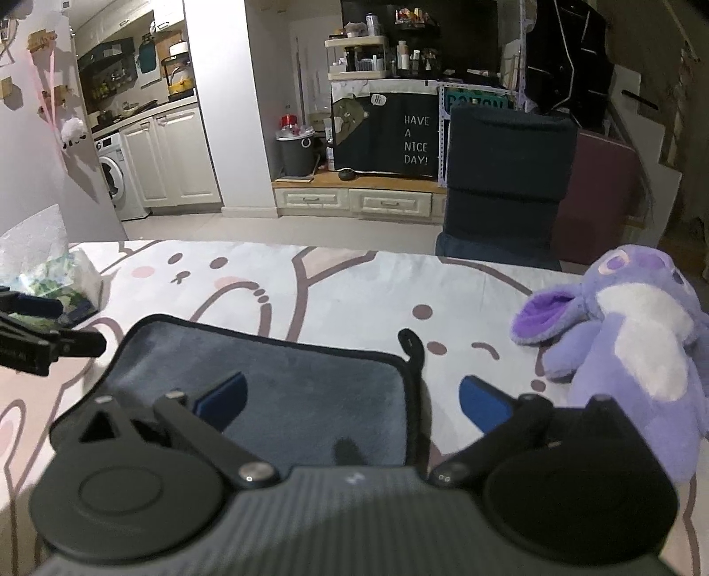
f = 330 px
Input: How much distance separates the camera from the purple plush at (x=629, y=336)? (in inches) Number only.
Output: 7.3
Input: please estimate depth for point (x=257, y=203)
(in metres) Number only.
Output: 2.102
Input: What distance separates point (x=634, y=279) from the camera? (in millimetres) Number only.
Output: 205
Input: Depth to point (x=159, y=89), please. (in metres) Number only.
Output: 1.993
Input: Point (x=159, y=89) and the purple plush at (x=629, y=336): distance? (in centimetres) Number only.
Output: 316.5
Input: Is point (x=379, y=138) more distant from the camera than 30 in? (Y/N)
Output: Y
